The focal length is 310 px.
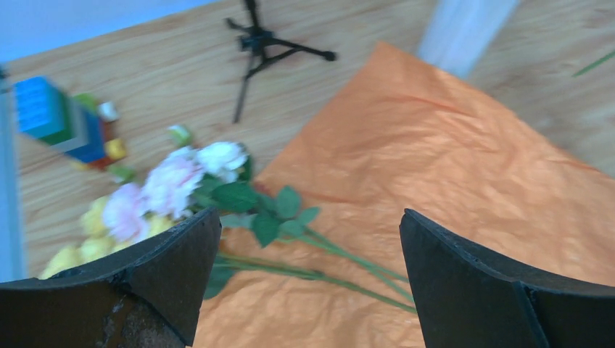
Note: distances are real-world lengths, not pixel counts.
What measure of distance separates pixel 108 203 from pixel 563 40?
0.711 meters

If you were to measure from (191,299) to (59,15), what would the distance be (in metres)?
0.588

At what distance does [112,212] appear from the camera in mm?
341

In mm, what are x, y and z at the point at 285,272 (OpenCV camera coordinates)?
(-34, 119, 388)

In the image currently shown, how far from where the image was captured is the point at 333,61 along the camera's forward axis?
50.2 cm

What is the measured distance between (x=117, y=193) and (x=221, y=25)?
332 mm

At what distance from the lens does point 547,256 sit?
0.401 m

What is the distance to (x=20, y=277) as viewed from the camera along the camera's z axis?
41.7 centimetres

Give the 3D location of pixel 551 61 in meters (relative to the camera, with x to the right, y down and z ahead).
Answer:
(0.385, -0.187, 0.499)

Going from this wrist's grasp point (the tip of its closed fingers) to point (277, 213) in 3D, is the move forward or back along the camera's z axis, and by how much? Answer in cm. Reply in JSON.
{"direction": "forward", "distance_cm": 24.1}

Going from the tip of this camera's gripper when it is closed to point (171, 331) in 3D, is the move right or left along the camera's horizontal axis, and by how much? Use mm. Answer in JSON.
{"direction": "left", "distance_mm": 43}

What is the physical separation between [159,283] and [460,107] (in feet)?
1.437

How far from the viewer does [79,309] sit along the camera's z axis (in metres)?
0.058

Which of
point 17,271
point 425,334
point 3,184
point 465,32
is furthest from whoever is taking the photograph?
point 3,184

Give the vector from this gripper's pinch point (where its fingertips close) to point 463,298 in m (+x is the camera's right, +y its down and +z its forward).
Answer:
(0.044, 0.017, -0.061)

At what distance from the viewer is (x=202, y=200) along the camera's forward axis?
1.204ft

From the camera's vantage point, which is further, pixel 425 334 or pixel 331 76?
pixel 331 76

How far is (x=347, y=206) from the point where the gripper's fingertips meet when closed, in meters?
0.277

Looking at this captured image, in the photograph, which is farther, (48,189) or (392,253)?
(48,189)

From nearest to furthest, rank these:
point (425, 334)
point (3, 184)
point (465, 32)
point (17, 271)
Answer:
1. point (425, 334)
2. point (465, 32)
3. point (17, 271)
4. point (3, 184)

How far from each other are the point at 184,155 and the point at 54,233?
0.222 metres

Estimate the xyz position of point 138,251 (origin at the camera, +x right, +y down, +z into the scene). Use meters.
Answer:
(-0.051, 0.022, 0.090)

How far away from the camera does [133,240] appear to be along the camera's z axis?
34.8 centimetres

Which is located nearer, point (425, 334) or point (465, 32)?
point (425, 334)

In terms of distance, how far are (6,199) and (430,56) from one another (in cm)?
63.9

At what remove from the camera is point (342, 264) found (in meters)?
0.400

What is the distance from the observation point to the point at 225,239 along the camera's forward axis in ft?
1.340
